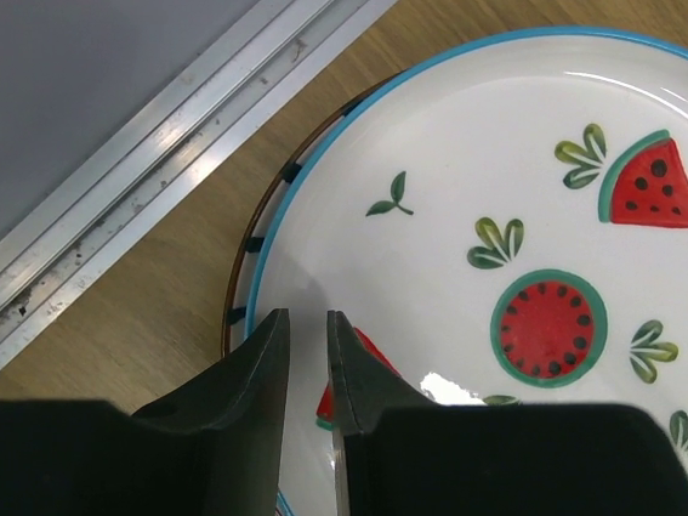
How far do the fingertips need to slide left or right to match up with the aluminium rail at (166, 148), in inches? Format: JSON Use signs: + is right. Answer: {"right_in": -2.0}
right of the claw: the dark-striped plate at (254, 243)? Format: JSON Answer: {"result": false}
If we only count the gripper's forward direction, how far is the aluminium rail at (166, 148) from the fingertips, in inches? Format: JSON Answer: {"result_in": 2.2}
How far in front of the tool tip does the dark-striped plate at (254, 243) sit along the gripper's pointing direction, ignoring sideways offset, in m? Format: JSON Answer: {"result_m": 0.021}
